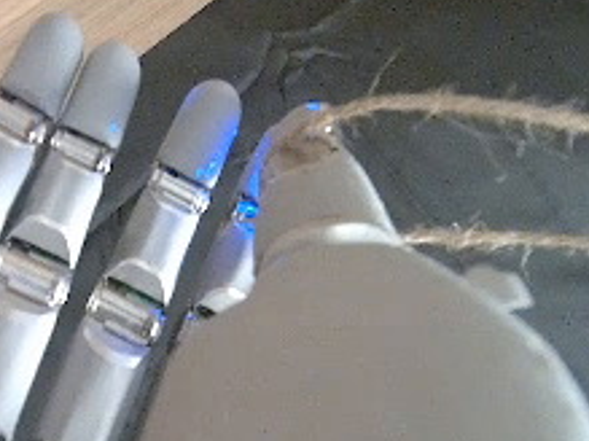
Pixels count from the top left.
* **viewer distance to pixel x=92, y=173 (centimeters):** 12
* **greater camera distance (pixel x=33, y=106, pixel x=345, y=22):** pixel x=345, y=22
* **distance camera to pixel x=267, y=55 (centimeters):** 55
* **nearer of pixel x=547, y=181 and pixel x=106, y=348:** pixel x=106, y=348
* **pixel x=267, y=55 to pixel x=106, y=348 straight line (centimeters):** 46
* **depth of pixel x=466, y=12 (centimeters):** 65
